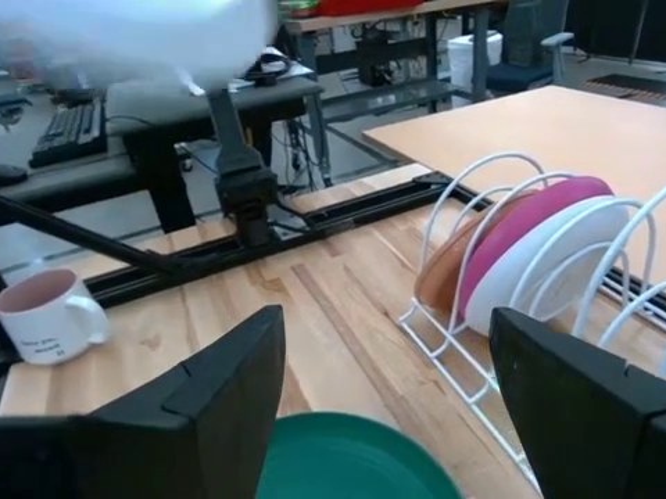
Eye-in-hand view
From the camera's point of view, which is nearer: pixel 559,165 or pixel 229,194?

pixel 229,194

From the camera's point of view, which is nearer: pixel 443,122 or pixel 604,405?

pixel 604,405

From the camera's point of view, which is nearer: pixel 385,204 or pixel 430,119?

pixel 385,204

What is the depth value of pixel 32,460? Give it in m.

0.037 meters

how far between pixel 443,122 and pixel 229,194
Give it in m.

0.775 meters

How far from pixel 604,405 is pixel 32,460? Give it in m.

0.071 meters

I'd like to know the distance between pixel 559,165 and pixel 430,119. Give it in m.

0.468 meters

